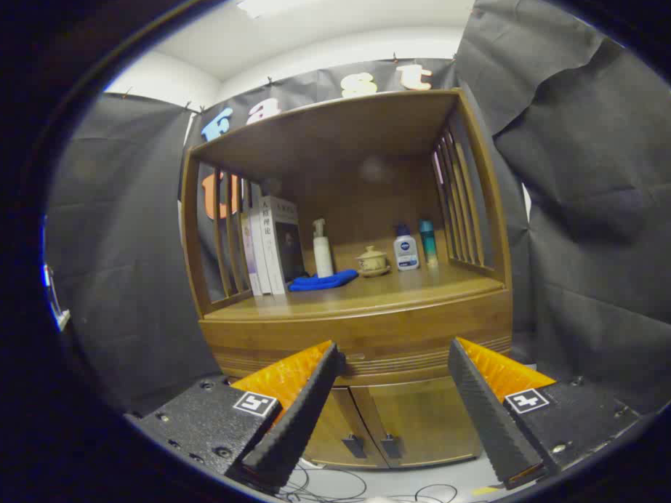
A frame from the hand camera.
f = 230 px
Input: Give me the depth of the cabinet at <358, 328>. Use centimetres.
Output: 30 cm
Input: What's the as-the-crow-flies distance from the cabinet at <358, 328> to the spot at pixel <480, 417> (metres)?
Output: 0.24 m
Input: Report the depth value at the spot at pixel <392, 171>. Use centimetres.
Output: 62 cm
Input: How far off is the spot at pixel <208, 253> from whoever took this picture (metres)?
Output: 1.21 m
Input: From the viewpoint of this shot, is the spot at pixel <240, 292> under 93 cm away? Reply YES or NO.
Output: YES
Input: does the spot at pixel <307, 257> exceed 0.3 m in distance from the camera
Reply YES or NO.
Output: YES
